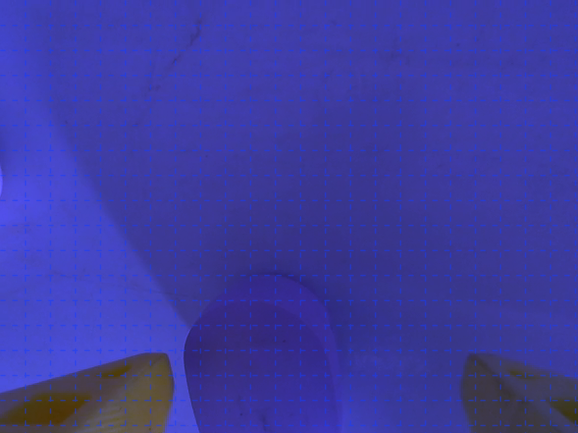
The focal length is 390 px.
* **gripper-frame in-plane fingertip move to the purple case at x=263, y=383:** Left by 0.014 metres / down by 0.005 metres
